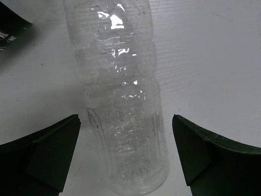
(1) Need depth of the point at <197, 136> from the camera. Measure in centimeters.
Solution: 9.5
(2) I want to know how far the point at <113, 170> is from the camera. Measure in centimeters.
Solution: 18.4
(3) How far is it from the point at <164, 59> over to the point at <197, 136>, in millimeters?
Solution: 96
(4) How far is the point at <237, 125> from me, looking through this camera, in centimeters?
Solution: 21.0
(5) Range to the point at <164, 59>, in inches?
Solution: 6.5
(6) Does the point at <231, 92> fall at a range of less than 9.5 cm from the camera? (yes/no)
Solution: no
